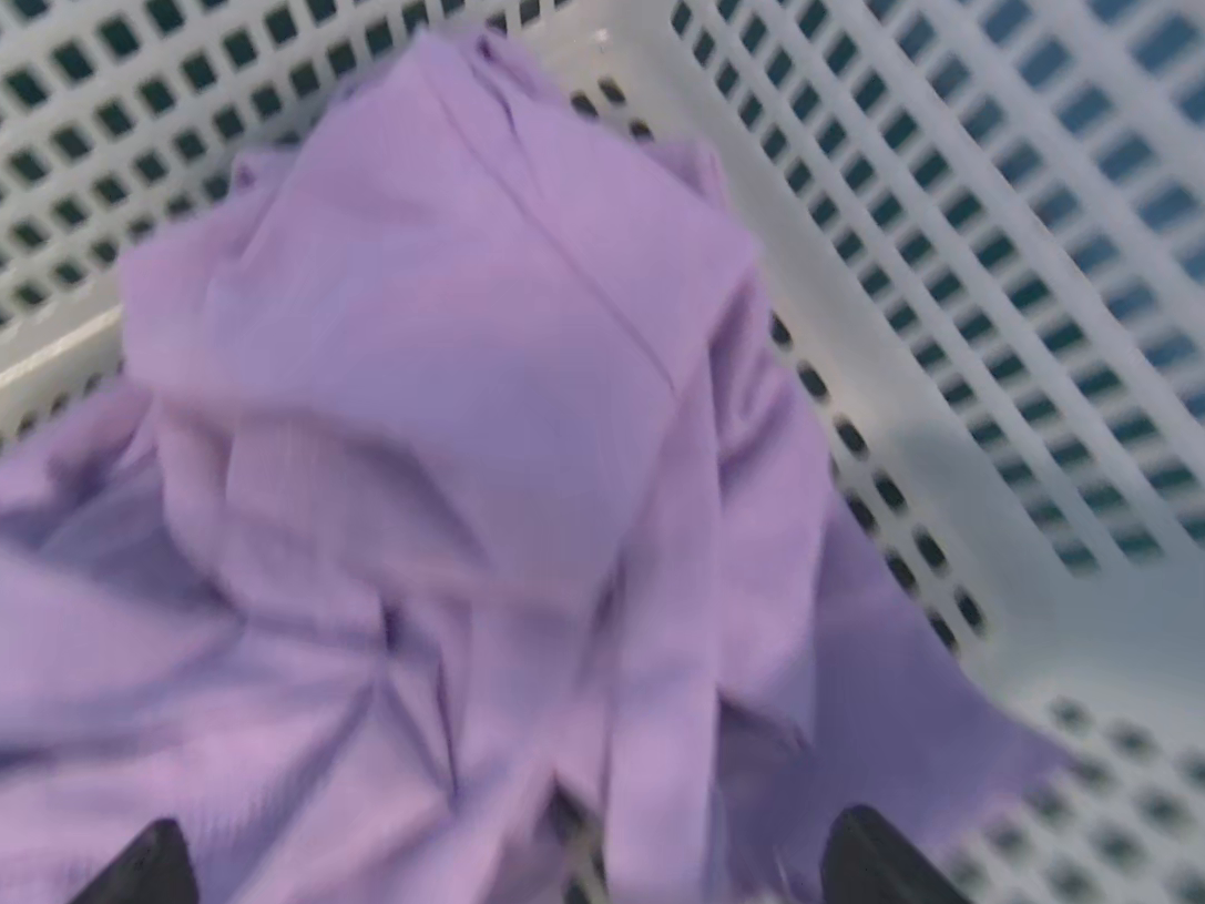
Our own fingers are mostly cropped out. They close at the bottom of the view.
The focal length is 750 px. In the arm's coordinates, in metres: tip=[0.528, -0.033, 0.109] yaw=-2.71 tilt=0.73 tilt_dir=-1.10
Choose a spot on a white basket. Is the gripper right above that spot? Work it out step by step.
White basket: pixel (1165, 307)
Where the gripper would land: (494, 780)
Offset right in the image ≈ 0.117 m
Offset up in the image ≈ 0.077 m
Image right, in the arm's axes = (cos(yaw), sin(yaw)) = (cos(-2.71), sin(-2.71)) = (-0.908, -0.418)
Image up, in the arm's axes = (-sin(yaw), cos(yaw)) = (0.418, -0.908)
Move = offset right × image right + offset up × image up = 0.117 × (-0.908, -0.418) + 0.077 × (0.418, -0.908) = (-0.074, -0.119) m
Goal = tip + move = (0.528, -0.033) + (-0.074, -0.119) = (0.454, -0.152) m
Distance to move = √((-0.074)² + (-0.119)²) = 0.140 m
Lined up (within 0.02 m)? 0.140 ≥ 0.02, so no
